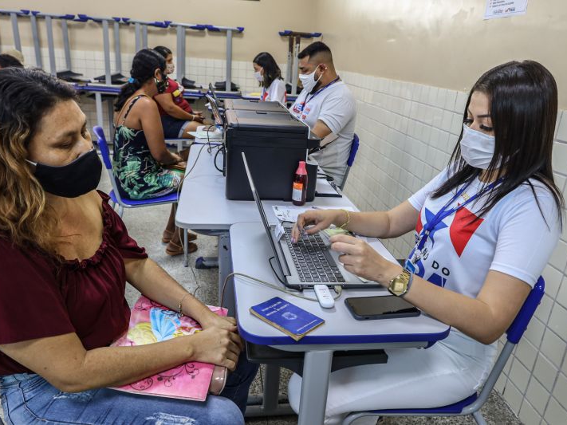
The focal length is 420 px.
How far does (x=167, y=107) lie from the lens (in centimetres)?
398

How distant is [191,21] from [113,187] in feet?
12.5

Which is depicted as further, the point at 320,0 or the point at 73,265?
the point at 320,0

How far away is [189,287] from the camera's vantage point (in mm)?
2517

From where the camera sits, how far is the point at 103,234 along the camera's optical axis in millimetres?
1172

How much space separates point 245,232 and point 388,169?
2.03 m

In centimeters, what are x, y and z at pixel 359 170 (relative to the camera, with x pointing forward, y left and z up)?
(384, -70, 39)

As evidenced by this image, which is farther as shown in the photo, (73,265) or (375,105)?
(375,105)

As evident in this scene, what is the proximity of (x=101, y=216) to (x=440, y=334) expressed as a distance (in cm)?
97

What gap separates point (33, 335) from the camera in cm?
84

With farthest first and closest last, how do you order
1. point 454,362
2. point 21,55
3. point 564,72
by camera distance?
point 21,55 > point 564,72 > point 454,362

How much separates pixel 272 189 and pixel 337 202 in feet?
1.00

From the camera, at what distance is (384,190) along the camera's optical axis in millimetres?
3232

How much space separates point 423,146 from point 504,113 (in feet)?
5.14

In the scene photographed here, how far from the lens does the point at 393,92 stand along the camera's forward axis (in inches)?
122

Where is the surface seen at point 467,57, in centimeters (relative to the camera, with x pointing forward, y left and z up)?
(221, -98, 82)

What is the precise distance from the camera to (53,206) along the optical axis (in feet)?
3.34

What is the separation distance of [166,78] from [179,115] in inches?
37.4

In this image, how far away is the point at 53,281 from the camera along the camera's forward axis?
2.98 ft

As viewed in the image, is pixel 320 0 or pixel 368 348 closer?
pixel 368 348

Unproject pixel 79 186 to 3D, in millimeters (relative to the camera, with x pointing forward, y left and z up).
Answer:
(1000, 488, 63)

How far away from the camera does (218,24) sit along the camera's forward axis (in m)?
5.59

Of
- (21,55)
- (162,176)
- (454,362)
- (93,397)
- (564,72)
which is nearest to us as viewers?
(93,397)
